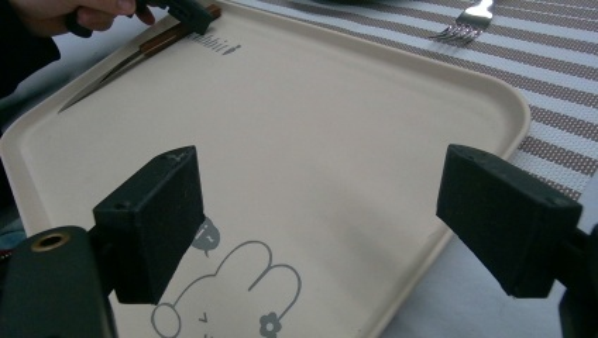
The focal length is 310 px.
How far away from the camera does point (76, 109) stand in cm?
31.2

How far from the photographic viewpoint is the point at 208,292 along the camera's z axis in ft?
0.537

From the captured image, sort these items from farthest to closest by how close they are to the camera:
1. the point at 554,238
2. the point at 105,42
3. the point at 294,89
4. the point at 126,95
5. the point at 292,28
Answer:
the point at 105,42 > the point at 126,95 > the point at 292,28 > the point at 294,89 > the point at 554,238

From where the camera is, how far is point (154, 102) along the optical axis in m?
0.283

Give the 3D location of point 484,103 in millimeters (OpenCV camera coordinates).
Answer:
(113, -40, 185)

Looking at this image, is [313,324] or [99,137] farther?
[99,137]

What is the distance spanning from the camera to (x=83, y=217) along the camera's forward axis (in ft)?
0.726

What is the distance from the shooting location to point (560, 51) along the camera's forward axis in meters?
0.198

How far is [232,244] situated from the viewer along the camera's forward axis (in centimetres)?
17.6

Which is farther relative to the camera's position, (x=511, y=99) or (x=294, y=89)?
(x=294, y=89)

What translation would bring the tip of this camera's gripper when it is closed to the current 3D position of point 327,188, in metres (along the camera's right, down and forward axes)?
(0.008, 0.005, 0.069)

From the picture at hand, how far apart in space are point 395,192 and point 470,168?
0.081 m

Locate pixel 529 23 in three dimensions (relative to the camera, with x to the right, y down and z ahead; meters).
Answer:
(0.167, -0.105, 0.220)

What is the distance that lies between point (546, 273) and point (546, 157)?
11.8cm

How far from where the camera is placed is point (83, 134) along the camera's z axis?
0.927ft

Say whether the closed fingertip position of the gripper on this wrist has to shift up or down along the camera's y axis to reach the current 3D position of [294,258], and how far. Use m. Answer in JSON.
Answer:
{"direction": "down", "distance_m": 0.041}

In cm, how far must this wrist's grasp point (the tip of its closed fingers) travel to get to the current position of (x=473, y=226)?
4.9

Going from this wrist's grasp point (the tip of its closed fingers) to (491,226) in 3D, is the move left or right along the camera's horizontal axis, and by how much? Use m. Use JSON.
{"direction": "right", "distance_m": 0.043}

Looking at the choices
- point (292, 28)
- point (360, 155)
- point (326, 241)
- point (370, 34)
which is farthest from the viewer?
point (292, 28)

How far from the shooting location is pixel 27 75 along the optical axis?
0.346m

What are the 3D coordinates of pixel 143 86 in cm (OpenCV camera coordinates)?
(-15.5, -8.2, 30.5)

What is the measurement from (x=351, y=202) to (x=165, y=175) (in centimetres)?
11.3

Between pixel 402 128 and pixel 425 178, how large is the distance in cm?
3.8

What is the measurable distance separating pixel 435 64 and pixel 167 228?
0.643ft

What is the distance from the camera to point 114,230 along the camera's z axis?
0.221 feet

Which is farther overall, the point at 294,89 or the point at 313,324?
the point at 294,89

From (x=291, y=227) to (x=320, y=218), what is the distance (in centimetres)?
1.7
